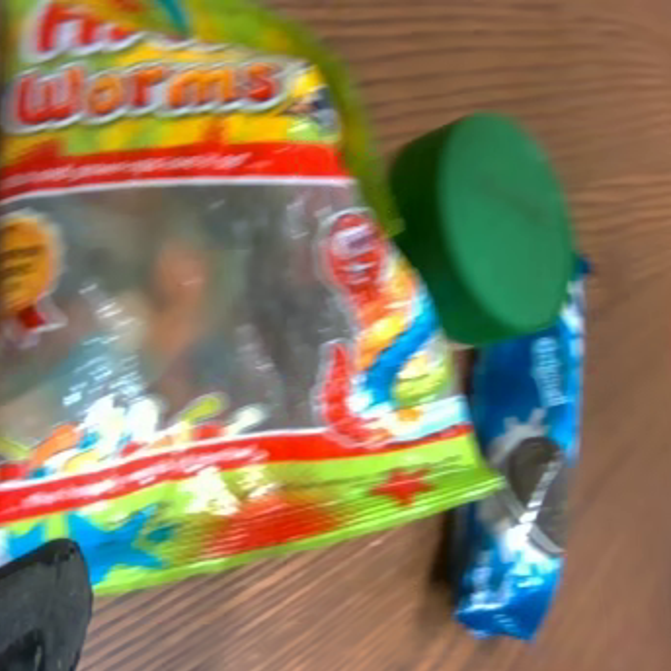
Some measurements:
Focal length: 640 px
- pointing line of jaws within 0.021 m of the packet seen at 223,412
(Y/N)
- N.
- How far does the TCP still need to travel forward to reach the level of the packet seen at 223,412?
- ~0.069 m.
